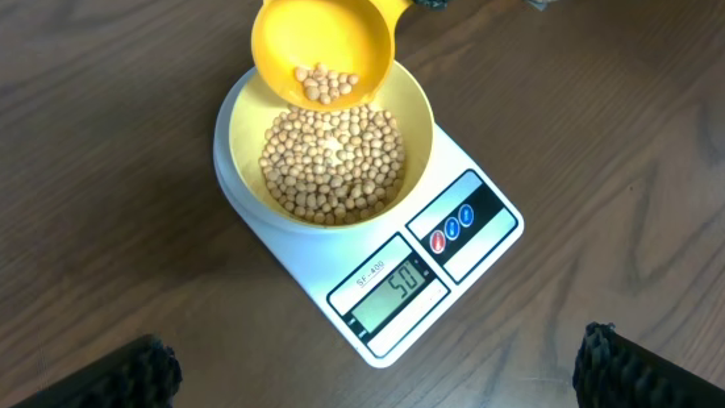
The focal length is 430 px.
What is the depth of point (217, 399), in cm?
27.7
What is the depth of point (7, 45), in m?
0.34
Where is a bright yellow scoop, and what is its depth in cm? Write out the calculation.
Location: (328, 16)
Edges: (251, 40), (394, 40)
Size in the image = 394 − 251 = 143 px
Real size ≈ 6.3 cm
Distance = focal length × real size ÷ size in the image = 430 × 6.3 ÷ 143 = 18.9 cm
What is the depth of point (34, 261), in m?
0.29
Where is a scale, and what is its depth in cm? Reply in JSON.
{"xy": [383, 274], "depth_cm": 29.0}
